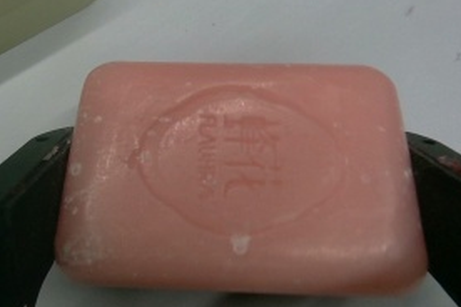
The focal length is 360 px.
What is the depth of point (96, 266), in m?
0.067
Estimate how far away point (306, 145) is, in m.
0.073
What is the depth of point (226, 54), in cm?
12.1
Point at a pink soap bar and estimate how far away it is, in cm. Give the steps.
Position in the image: (239, 192)
Endpoints: (66, 176), (410, 181)
Size in pixels = √((410 - 66)² + (181 - 176)²) = 344 px
Actual size ≈ 7.0 cm
Distance from the camera = focal length · actual size / size in pixels = 360 · 7.0 / 344 = 7.3 cm
